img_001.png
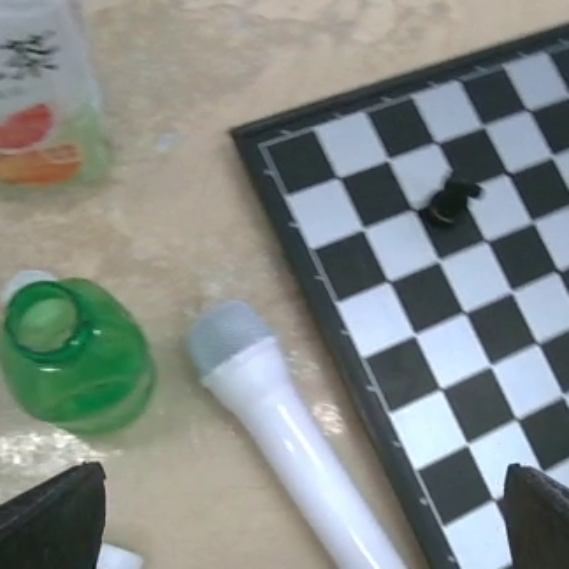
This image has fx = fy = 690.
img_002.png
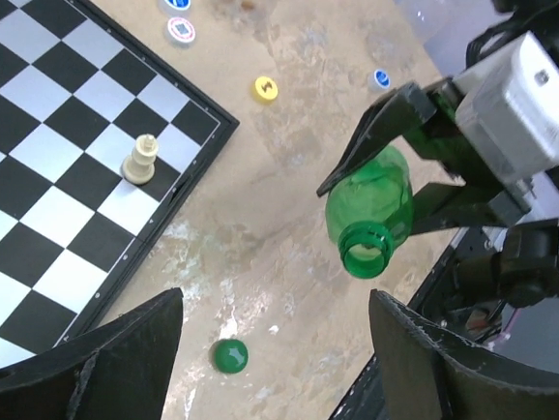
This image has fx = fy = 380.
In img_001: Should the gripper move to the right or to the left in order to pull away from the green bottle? right
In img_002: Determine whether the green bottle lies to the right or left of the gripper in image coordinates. right
